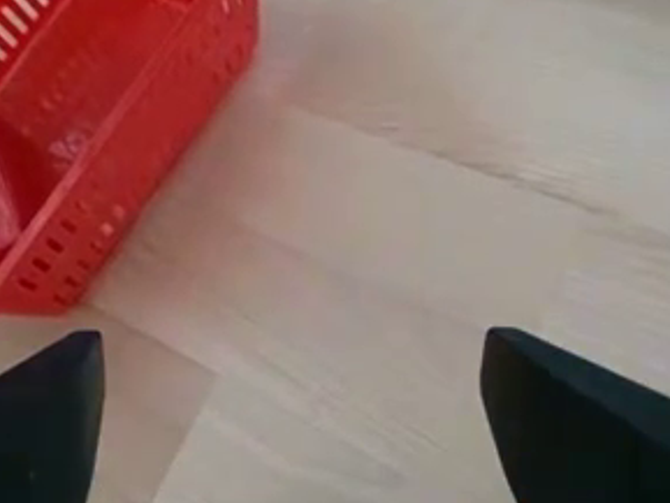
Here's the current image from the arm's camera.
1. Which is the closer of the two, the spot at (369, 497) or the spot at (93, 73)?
The spot at (369, 497).
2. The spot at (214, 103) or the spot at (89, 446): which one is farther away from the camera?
The spot at (214, 103).
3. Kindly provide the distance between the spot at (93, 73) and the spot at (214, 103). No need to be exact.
6cm.
